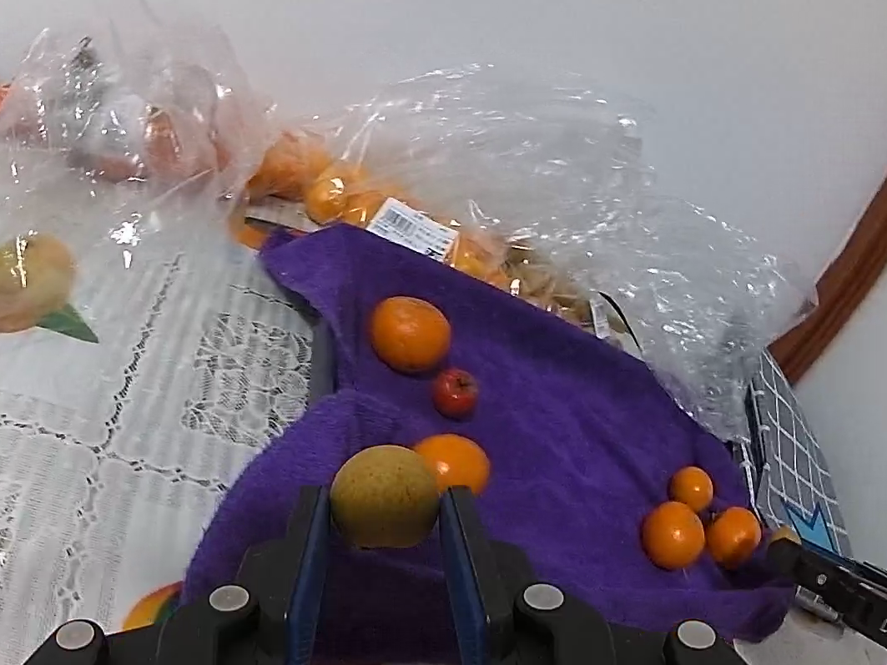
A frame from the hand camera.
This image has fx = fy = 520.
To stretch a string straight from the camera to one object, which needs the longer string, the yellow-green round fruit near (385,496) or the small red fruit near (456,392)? The small red fruit.
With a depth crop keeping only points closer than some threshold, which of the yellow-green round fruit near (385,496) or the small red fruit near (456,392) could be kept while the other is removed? The yellow-green round fruit.
